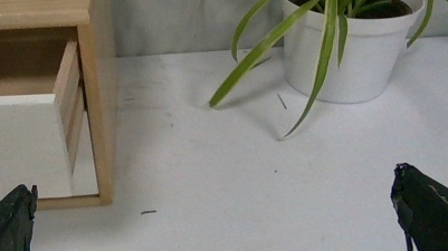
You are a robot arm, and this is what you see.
The gripper must shift which way to line up with the drawer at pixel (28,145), left or right?
Options: right | left
Answer: left
By how much should the gripper move forward to bring its tips level with the drawer?
Options: 16.7 inches | 5.6 inches | 3.2 inches | 9.7 inches
Answer: 5.6 inches
